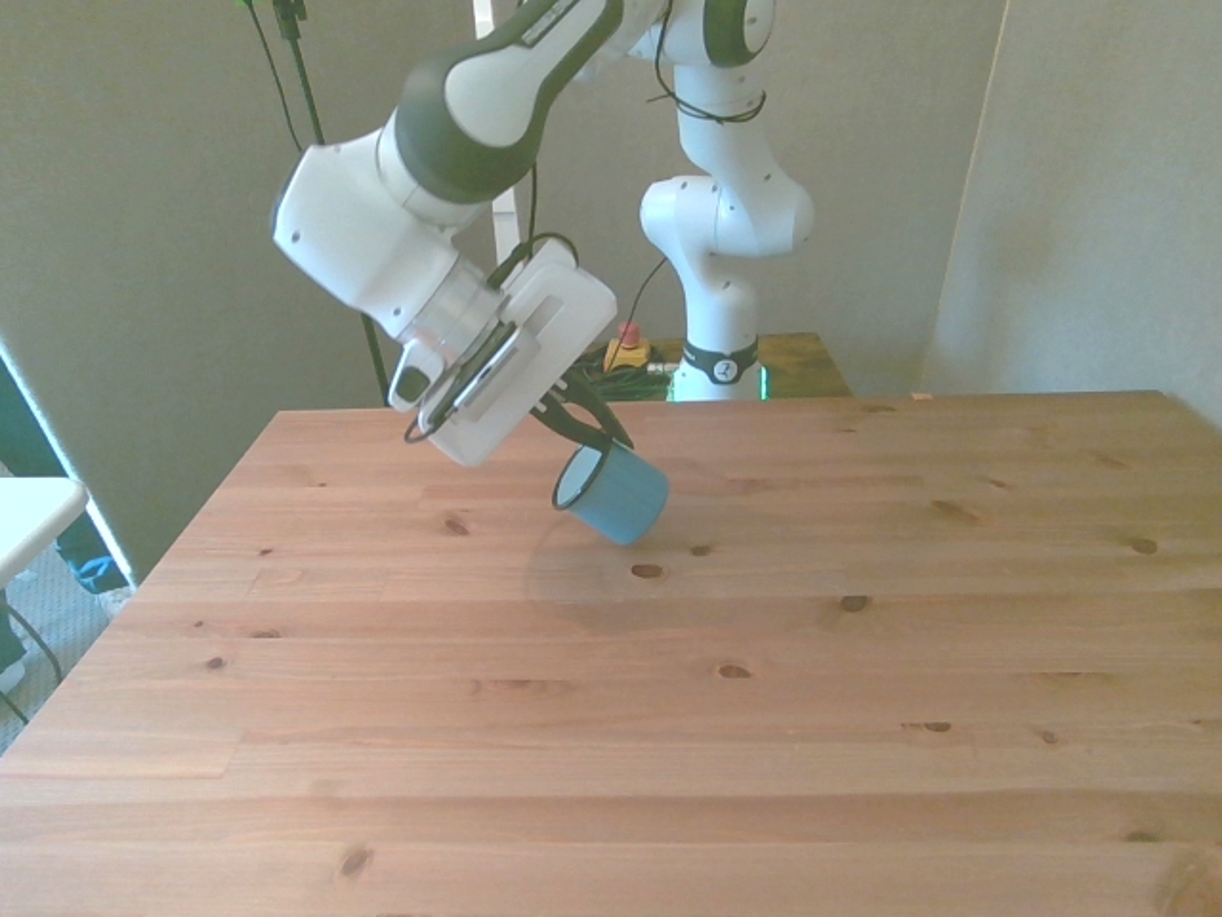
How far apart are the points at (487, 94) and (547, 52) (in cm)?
8.0
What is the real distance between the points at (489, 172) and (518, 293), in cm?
10.5
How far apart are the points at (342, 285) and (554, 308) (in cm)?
16.4
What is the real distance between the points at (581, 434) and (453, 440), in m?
0.113
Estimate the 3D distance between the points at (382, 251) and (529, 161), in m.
0.126
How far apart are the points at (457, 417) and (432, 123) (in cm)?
24.1
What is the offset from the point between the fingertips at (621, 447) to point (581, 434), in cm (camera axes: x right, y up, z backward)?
-3.7, 1.2, 2.4
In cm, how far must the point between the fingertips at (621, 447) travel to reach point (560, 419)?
6.9
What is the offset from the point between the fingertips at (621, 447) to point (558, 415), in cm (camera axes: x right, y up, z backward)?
-5.6, 2.8, 3.5
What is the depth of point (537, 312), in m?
0.607
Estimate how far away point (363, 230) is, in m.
0.541
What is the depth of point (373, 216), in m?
0.545
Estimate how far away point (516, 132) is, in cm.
51.6
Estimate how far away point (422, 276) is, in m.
0.564
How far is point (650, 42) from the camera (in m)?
0.796
